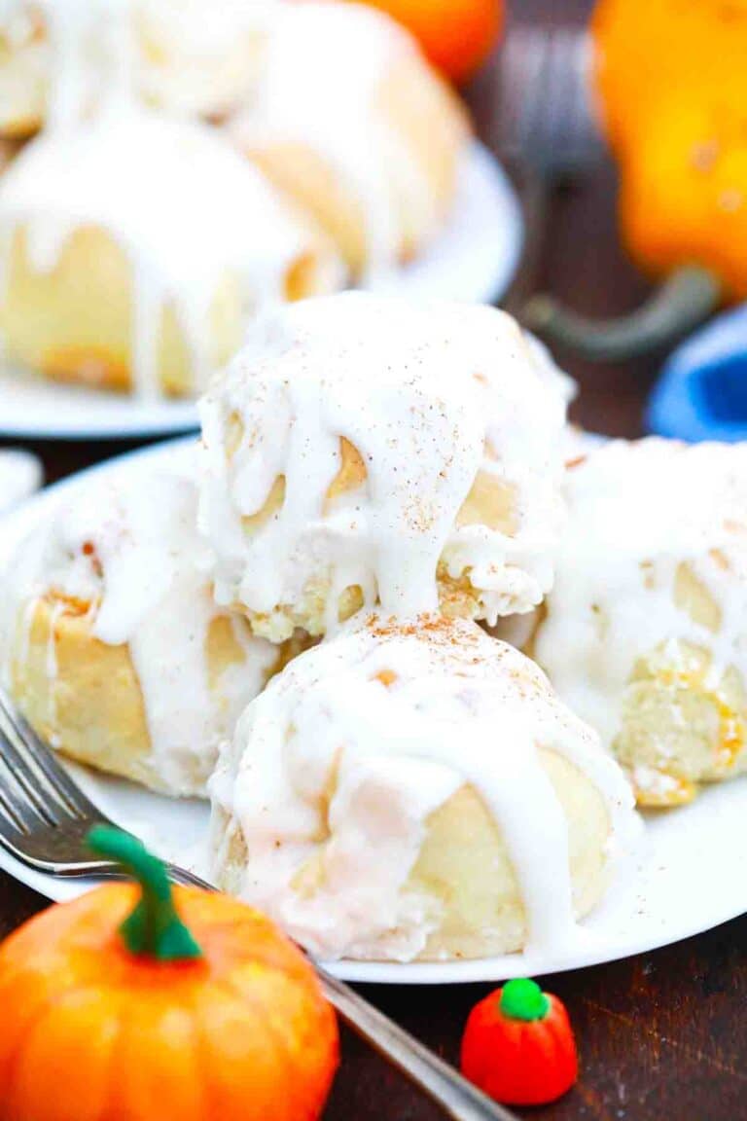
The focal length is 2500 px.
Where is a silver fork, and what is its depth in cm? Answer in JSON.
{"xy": [544, 129], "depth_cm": 87.6}
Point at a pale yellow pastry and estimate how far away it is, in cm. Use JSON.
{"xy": [419, 801], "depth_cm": 41.0}
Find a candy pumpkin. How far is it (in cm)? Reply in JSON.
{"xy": [519, 1046], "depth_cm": 40.1}
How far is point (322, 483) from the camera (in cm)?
45.1
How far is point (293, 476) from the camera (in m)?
0.45
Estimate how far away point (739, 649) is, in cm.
47.3
